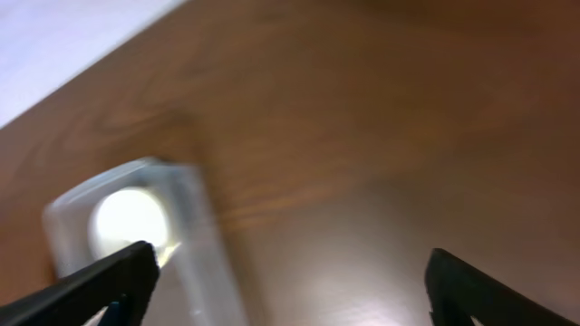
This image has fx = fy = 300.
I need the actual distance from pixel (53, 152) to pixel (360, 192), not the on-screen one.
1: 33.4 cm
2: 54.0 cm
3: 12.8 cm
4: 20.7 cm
2: 54.0 cm

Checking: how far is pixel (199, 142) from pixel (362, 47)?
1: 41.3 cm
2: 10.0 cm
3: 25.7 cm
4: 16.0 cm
3: 25.7 cm

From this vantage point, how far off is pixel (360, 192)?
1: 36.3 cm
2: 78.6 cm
1: 36.3 cm

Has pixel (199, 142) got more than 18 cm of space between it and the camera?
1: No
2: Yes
2: Yes

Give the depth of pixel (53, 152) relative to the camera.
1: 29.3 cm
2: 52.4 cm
2: 52.4 cm

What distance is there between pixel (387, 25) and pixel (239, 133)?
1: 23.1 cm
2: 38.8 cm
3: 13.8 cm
1: 23.1 cm

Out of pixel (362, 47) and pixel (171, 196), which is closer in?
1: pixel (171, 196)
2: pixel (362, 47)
2: pixel (362, 47)

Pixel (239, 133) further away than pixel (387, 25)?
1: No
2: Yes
2: Yes

